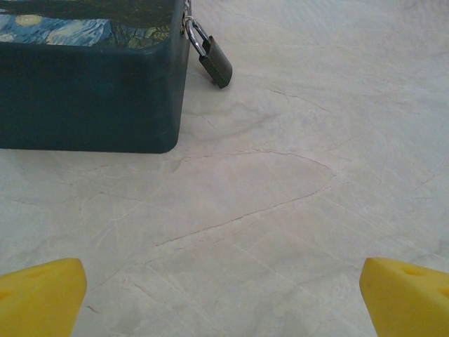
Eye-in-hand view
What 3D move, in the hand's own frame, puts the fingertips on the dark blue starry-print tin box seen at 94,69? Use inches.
Left by 2.3 in, then up by 2.3 in, then forward by 2.5 in
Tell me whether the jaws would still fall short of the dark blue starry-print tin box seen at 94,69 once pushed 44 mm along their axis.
Yes
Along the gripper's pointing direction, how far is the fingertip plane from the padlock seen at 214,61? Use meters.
About 0.146 m
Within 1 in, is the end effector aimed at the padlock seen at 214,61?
No
